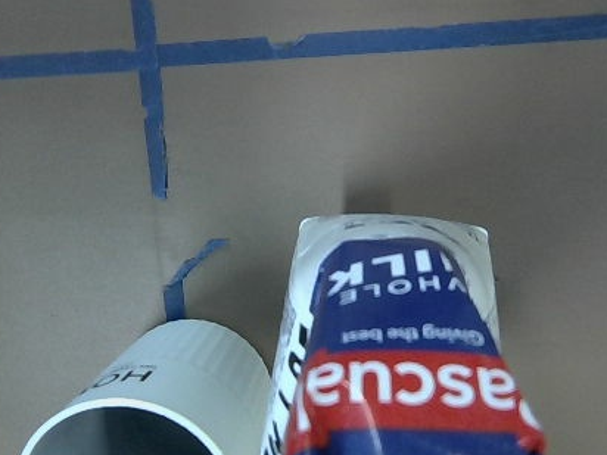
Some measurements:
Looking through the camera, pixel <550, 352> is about 31.2 centimeters away.
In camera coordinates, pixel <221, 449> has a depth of 23.7 centimeters.
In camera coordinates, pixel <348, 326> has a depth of 15.6 centimeters.
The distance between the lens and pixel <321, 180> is 30.9 centimeters.
